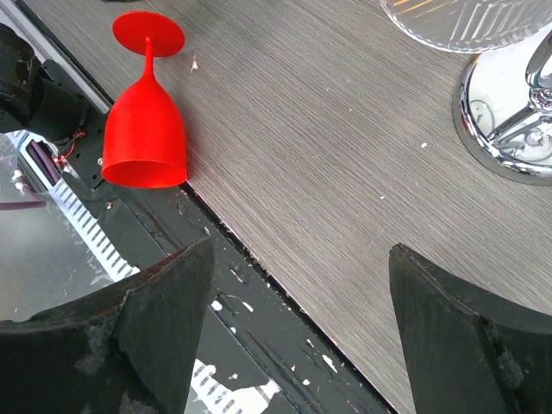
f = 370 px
Input: Find the distance between pixel 367,163 and pixel 0,153. (Unit: mm)
Output: About 489mm, straight-line.
Input: Find the distance between pixel 454,323 and pixel 221,363. (Unit: mm)
Output: About 327mm, straight-line.
Input: Find the distance between pixel 97,229 and pixel 202,198. (Unit: mm)
Output: About 136mm, straight-line.
Input: Which would the camera see as farther away: pixel 454,323 or pixel 0,153?
Output: The farther one is pixel 0,153.
Input: Estimate the distance from the camera to pixel 530,258. (Unit: mm)
Output: Somewhere near 294mm.
